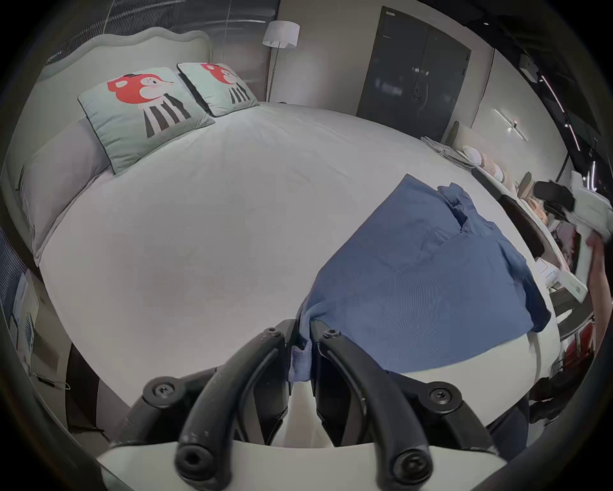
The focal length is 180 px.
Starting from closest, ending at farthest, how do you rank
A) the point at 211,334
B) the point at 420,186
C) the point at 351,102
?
the point at 211,334, the point at 420,186, the point at 351,102

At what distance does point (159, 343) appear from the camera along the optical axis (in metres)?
0.110

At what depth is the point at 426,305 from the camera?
0.163 meters

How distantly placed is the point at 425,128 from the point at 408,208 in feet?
9.784

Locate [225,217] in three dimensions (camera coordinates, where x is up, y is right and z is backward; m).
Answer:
(0.036, -0.105, -0.217)

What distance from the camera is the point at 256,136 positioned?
1.421 ft

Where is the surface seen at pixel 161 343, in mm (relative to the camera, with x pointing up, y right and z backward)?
(-87, -129, -110)

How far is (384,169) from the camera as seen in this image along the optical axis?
0.398 metres

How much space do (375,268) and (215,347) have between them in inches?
6.86

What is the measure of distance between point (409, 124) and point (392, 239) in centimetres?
296.8

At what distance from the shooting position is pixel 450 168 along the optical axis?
64.2 centimetres

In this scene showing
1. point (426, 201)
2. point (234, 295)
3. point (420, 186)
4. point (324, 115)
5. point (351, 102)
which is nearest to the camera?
point (234, 295)

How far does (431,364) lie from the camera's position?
125 millimetres

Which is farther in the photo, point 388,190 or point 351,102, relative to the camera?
point 351,102

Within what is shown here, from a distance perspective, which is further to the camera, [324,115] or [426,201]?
[324,115]

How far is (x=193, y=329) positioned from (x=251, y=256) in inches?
3.67

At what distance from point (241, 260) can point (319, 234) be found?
0.096m

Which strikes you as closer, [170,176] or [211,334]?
[211,334]

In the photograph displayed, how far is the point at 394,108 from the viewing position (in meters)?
1.952

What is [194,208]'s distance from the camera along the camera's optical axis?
0.221 m

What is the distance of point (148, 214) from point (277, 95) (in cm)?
280.5

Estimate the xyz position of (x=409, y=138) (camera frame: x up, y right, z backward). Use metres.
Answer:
(0.678, 0.652, -0.904)

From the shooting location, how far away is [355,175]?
34.1 centimetres
